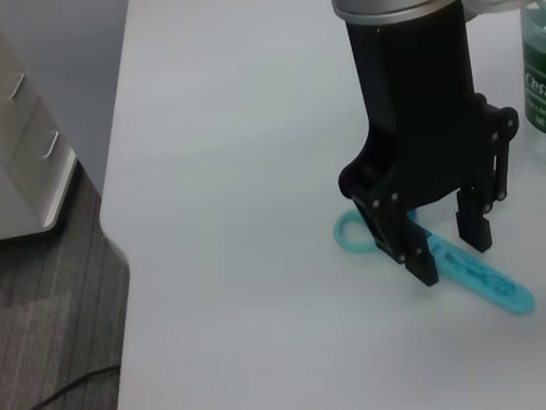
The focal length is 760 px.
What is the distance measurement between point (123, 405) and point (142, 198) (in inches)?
6.24

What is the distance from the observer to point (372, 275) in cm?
40.8

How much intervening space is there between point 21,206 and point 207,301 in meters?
1.353

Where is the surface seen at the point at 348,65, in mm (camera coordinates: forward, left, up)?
(561, -56, 104)

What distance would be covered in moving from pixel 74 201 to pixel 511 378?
1590 mm

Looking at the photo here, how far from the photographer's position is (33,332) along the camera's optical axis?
1.541 metres

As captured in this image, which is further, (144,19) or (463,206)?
(144,19)

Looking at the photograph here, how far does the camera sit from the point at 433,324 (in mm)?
376

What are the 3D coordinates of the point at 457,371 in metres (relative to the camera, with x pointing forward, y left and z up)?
(0.353, -0.087, -0.078)

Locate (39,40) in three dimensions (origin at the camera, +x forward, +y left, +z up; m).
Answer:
(0.843, 0.251, 0.177)

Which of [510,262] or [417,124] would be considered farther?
[510,262]

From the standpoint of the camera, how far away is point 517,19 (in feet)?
1.800

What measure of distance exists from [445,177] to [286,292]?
0.122 m

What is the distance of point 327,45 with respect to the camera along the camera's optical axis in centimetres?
58.7

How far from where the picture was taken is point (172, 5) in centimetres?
70.2

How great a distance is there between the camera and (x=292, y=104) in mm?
543

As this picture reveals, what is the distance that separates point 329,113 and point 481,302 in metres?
0.197

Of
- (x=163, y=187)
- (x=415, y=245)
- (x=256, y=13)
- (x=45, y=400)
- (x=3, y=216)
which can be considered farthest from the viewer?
(x=3, y=216)

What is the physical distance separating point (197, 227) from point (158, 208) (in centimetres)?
3.7

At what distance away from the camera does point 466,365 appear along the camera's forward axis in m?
0.354

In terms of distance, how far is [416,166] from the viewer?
1.068 ft

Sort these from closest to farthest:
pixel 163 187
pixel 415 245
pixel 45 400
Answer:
pixel 415 245
pixel 163 187
pixel 45 400
